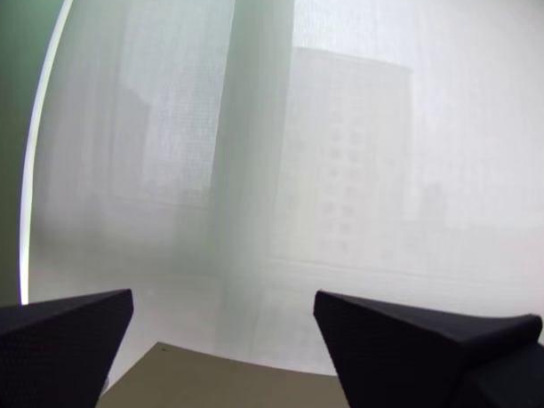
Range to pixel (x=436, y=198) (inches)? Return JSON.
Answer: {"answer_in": 21.7}
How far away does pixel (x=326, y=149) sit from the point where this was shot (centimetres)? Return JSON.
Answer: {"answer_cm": 55.8}
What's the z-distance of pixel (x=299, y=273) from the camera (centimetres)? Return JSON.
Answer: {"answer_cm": 55.8}
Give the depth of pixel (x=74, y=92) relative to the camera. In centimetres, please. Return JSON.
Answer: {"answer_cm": 57.6}
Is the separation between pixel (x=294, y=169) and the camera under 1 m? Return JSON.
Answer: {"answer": true}
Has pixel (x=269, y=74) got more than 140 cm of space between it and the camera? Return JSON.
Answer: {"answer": false}
